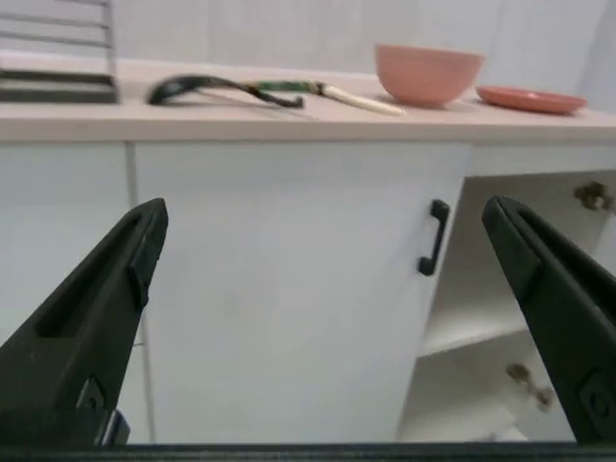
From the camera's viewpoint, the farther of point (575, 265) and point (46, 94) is point (46, 94).
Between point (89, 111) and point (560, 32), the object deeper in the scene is point (560, 32).
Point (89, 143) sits 0.335m from the camera.
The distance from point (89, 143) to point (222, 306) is 0.211m.
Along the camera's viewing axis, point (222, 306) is 0.454m out.
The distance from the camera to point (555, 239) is 0.105m.
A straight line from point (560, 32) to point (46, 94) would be 1.448m long.
